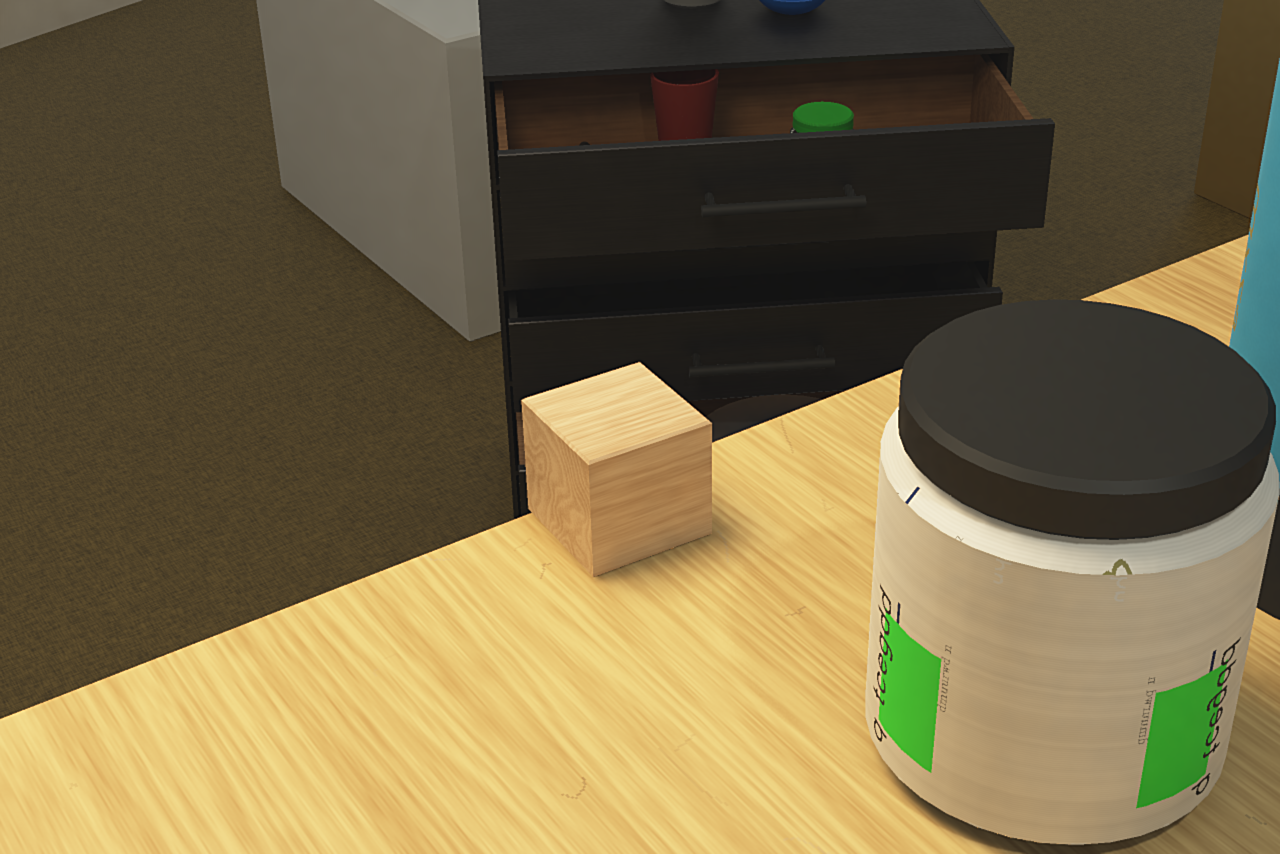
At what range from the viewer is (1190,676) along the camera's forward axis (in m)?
0.40

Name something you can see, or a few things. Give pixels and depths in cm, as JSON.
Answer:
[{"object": "jar", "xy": [1067, 567], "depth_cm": 38.4}]

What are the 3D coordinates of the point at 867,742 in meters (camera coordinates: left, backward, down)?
(-0.058, -0.464, 0.080)

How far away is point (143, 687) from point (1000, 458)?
0.24 m

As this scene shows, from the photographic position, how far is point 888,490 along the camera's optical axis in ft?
1.36

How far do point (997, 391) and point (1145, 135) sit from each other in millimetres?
2770

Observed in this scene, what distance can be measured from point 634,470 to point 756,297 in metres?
1.59

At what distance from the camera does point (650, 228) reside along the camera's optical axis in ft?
5.50

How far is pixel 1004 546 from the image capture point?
0.39 metres

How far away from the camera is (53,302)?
2.61m

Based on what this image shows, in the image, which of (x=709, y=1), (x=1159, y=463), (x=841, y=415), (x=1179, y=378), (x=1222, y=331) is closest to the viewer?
(x=1159, y=463)

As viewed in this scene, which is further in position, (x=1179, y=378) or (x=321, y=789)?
(x=321, y=789)

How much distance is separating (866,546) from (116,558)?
66.63 inches

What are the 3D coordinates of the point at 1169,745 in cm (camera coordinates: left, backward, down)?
(-12.0, -41.4, 7.2)

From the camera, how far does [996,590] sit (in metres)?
0.39

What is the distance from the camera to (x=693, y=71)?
5.962ft

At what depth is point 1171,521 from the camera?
382 millimetres

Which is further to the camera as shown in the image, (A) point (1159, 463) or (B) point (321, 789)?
(B) point (321, 789)
